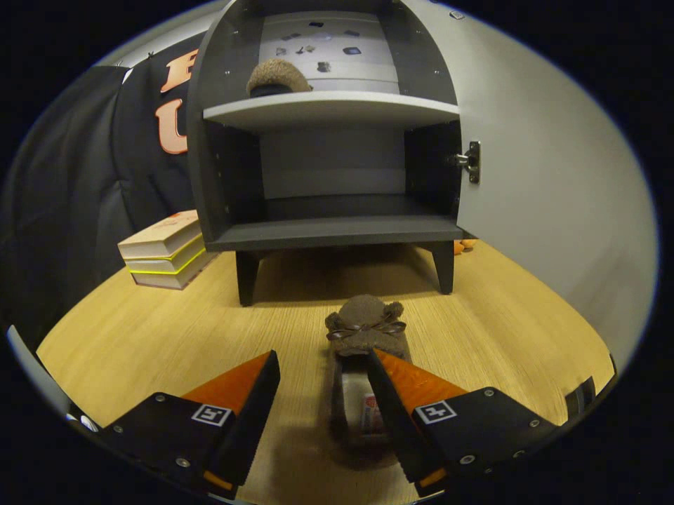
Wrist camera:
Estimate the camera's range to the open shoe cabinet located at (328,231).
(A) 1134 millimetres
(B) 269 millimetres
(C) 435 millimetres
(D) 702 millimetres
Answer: (B) 269 millimetres
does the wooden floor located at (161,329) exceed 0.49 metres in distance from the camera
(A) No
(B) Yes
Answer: (A) No
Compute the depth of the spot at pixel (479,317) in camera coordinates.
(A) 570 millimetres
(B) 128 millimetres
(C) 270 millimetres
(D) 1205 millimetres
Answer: (C) 270 millimetres
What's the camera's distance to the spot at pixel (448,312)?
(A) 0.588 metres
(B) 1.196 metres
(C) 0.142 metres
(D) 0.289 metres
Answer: (D) 0.289 metres
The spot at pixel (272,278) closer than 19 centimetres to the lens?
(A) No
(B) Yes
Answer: (A) No
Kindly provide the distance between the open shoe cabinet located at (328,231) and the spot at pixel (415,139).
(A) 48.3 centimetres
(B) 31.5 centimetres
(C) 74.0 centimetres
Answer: (B) 31.5 centimetres
